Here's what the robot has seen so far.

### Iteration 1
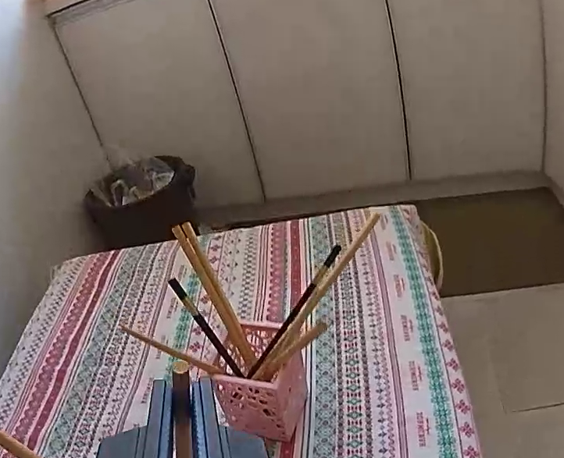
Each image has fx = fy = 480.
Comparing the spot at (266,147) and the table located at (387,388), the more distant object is the spot at (266,147).
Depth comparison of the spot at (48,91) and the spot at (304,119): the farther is the spot at (304,119).

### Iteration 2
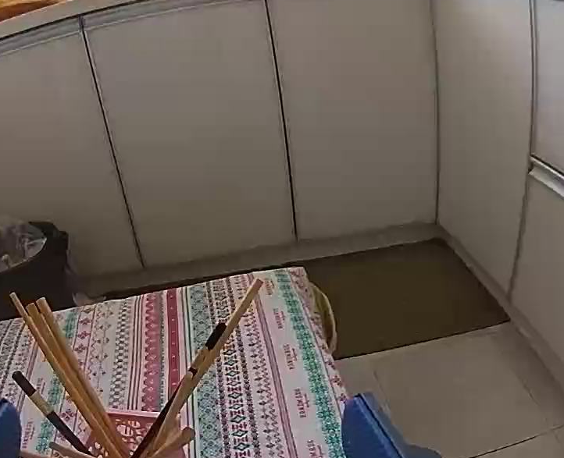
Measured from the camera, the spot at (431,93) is 44.2 inches away.
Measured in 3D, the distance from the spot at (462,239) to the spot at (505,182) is 10.9 inches.

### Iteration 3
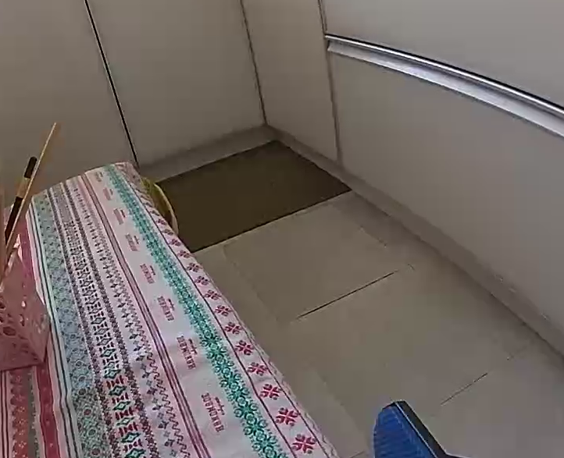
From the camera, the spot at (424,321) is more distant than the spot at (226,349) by 16.5 inches.
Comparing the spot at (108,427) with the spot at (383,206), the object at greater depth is the spot at (383,206).
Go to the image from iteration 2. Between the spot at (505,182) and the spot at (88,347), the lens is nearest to the spot at (88,347).
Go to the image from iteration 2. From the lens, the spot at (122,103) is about 39.4 inches away.

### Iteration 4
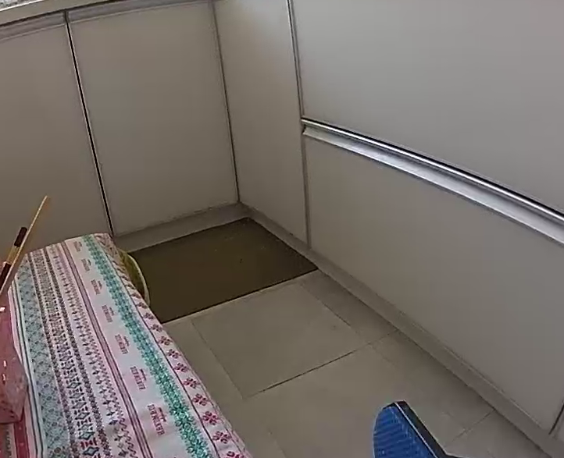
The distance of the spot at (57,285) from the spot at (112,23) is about 30.5 inches.

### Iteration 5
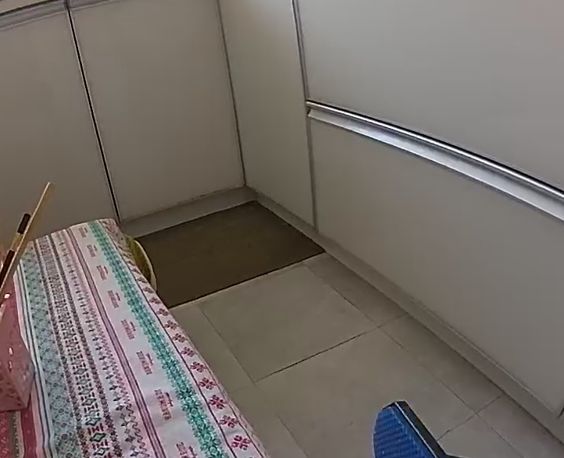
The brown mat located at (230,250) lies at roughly 50.9 inches from the camera.

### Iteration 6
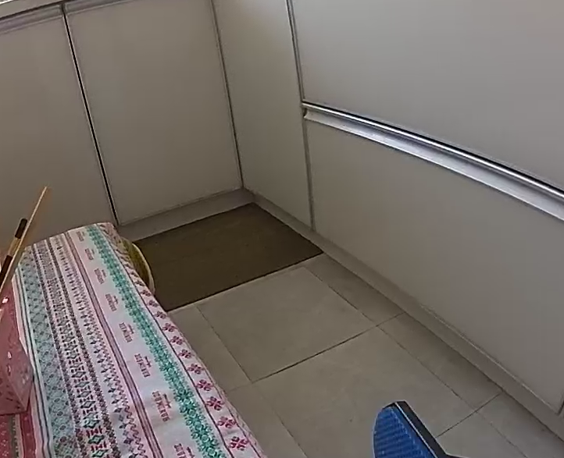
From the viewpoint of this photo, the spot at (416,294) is 35.2 inches away.
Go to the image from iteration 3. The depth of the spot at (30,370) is 15.9 inches.
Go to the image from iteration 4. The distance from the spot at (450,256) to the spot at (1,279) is 25.8 inches.
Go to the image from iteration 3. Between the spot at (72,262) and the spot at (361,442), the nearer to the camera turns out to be the spot at (72,262).
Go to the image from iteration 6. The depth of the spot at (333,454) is 27.8 inches.
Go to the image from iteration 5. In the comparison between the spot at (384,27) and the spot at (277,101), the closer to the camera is the spot at (384,27).
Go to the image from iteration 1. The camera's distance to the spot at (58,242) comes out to 37.9 inches.
